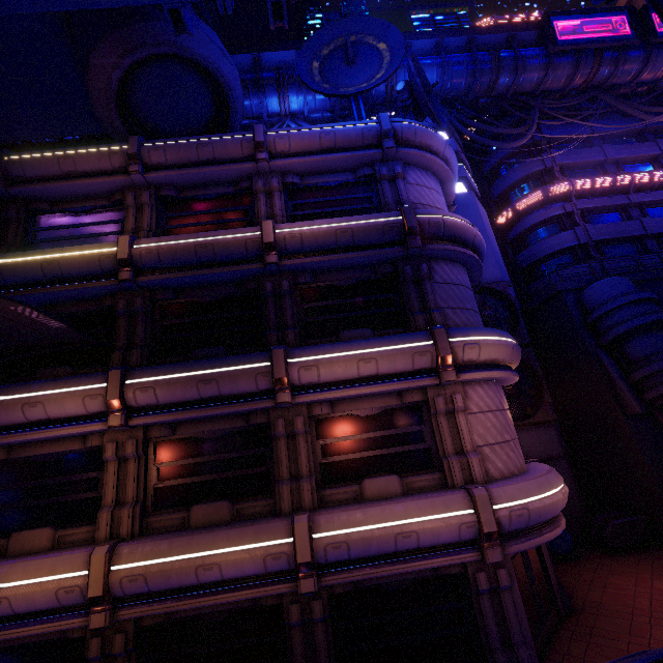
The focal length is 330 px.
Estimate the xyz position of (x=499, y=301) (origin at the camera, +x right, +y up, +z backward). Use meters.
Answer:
(10.30, 1.81, -20.28)

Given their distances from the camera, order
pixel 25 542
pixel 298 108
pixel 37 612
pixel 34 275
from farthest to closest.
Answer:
pixel 298 108 > pixel 34 275 > pixel 25 542 > pixel 37 612

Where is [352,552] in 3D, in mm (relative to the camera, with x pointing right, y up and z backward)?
(544, -5661, -8484)

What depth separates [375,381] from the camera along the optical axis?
10297 mm

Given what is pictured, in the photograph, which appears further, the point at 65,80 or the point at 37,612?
the point at 65,80

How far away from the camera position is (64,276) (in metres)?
11.2

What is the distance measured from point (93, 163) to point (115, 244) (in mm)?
4072

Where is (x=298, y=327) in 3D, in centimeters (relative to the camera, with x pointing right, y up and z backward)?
(-114, 13, -1162)

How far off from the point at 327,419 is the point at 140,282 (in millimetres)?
7826

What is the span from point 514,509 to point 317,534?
526 cm

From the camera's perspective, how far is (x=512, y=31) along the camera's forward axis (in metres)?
24.9

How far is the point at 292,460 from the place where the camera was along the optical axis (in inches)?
393

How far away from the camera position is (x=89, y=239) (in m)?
12.9

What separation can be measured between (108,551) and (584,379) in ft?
72.7

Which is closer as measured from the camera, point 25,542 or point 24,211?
point 25,542

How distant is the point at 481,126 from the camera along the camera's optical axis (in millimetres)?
26094

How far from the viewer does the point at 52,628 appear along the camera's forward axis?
8.09m

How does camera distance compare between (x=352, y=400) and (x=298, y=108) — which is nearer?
(x=352, y=400)

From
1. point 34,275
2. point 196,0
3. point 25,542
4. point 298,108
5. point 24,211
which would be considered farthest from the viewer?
point 298,108

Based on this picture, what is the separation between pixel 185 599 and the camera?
833 centimetres

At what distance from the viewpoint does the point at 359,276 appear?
40.3 feet

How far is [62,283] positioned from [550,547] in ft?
76.6

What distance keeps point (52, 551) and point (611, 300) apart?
24648mm
